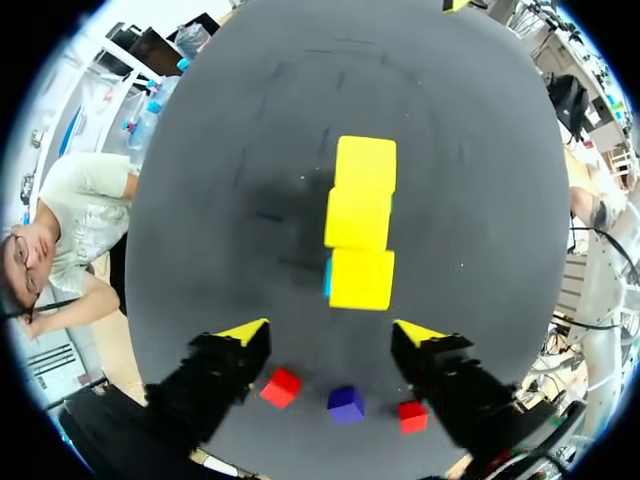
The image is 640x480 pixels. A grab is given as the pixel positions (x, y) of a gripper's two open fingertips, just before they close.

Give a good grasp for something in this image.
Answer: [[320, 401], [373, 397]]

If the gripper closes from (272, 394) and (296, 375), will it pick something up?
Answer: Yes

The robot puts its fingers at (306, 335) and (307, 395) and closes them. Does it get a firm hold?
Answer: No

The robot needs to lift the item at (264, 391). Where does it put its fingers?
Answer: [[262, 369], [301, 398]]

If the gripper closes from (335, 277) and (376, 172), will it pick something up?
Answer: No

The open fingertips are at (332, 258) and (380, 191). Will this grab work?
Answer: No

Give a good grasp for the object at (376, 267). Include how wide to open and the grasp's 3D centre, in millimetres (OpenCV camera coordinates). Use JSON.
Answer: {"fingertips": [[315, 221], [398, 227]], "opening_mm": 53, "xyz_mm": [17, -13, 132]}

